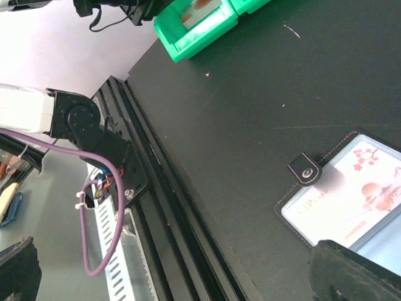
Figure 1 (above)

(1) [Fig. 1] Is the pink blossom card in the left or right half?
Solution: right
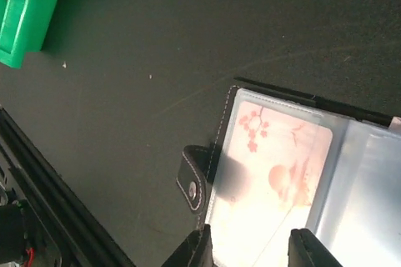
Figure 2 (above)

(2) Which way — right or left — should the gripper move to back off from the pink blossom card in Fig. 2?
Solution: left
